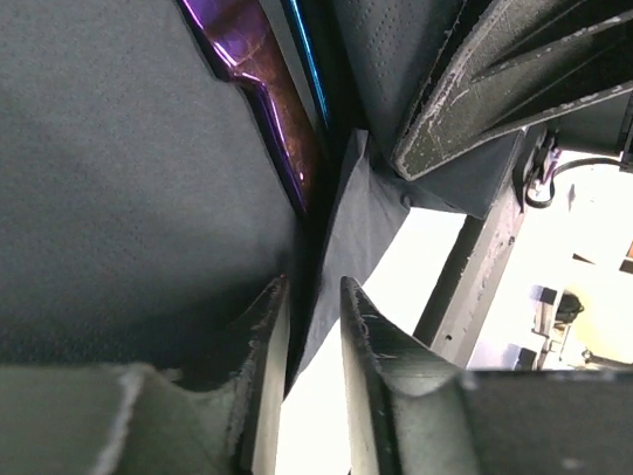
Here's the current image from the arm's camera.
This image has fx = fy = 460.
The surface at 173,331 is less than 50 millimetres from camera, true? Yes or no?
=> No.
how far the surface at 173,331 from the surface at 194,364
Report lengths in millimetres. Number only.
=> 40
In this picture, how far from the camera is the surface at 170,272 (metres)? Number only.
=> 0.113
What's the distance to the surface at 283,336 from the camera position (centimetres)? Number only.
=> 12.5
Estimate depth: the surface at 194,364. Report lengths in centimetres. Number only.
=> 8.1
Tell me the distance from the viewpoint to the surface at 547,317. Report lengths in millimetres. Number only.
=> 871
